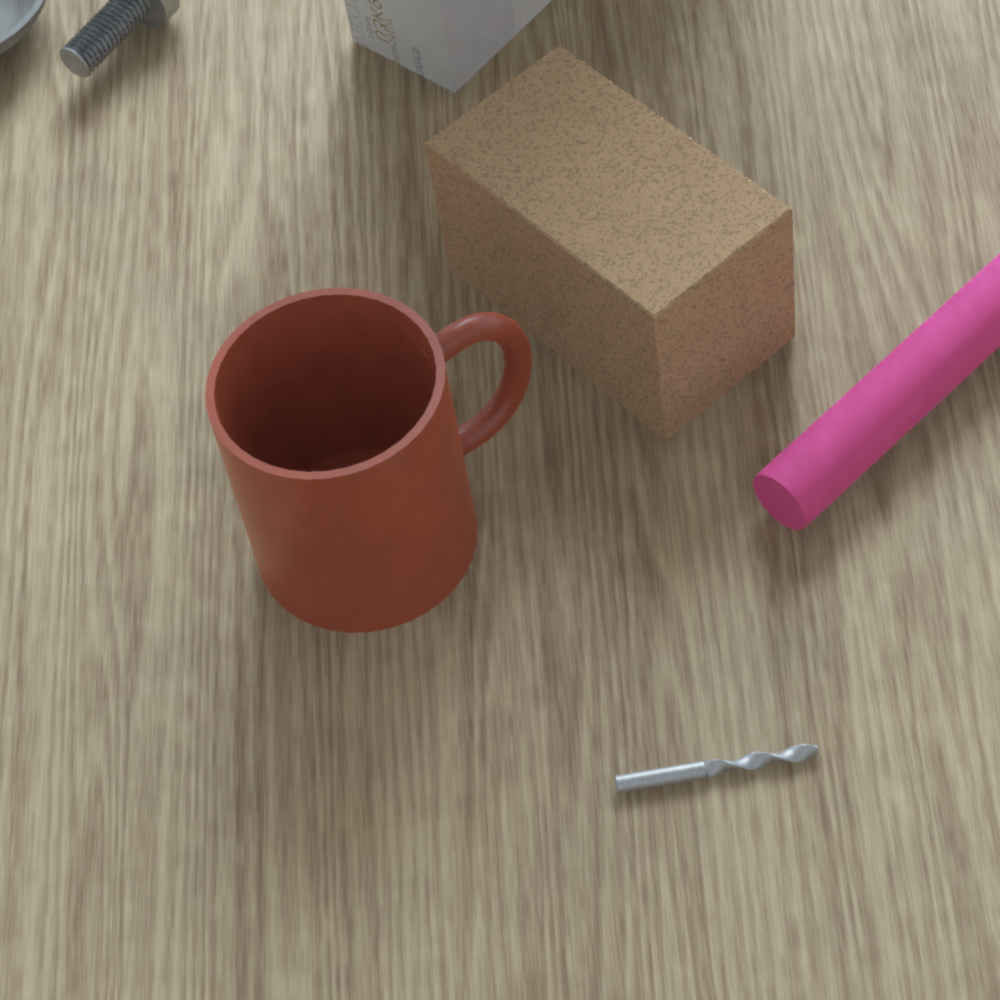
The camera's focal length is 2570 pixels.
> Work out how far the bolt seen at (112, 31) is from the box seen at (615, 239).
28.0 centimetres
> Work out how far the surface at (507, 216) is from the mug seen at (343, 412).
9.2 centimetres
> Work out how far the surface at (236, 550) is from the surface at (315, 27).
26.6 centimetres
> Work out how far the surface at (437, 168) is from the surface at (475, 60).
12.2 centimetres
